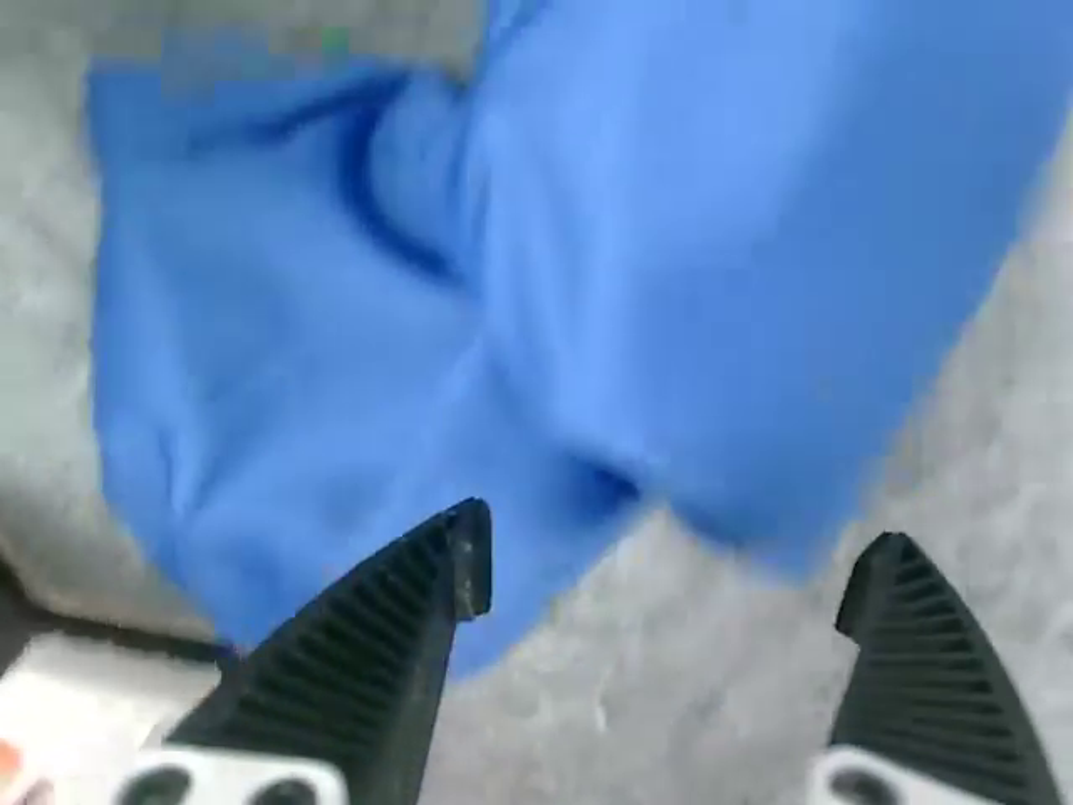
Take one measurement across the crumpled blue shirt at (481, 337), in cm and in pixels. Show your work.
Actual size: about 20.9 cm
Edge pixels: (94, 337), (954, 337)
Size in the image = 954 - 94 = 860 px
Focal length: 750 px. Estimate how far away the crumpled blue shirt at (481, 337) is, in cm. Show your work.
Distance = focal length * actual size / size in the image = 750 * 20.9 / 860 = 18.2 cm
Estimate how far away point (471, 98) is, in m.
0.161
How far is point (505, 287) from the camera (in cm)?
17.9
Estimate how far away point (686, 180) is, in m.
0.167
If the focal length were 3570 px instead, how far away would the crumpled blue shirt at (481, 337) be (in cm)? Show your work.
Distance = focal length * actual size / size in the image = 3570 * 20.9 / 860 = 86.8 cm
